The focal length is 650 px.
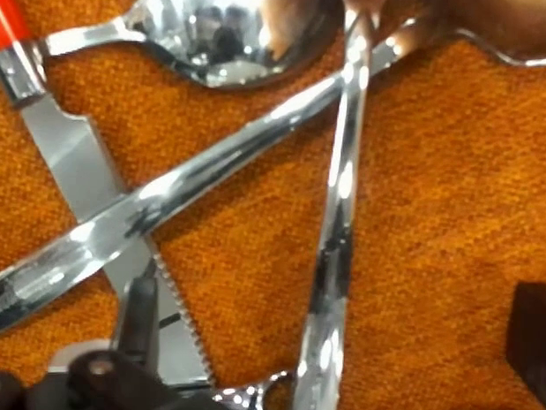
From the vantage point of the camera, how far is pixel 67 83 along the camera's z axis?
0.16 m

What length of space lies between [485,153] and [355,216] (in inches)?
1.43

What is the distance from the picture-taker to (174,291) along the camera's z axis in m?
0.18

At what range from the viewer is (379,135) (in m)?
0.17

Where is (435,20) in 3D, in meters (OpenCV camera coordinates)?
(0.038, -0.044, 0.160)

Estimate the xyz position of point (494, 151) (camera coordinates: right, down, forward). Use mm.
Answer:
(56, -13, 171)

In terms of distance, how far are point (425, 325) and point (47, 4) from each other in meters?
0.13

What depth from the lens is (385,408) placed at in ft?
0.62

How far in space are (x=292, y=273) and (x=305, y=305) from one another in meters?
0.01

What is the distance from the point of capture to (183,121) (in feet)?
0.55

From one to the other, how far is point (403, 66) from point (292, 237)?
0.05 metres

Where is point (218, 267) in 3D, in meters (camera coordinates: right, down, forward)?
(-0.015, 0.017, 0.176)

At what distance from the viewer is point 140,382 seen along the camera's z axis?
0.354ft

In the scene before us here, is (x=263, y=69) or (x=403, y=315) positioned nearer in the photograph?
(x=263, y=69)

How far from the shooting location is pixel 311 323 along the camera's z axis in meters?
0.17

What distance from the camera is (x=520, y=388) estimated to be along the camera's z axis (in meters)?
0.19

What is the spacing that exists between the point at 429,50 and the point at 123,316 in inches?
3.85

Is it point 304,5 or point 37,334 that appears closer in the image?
point 304,5

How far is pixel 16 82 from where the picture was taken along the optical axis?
5.99 inches
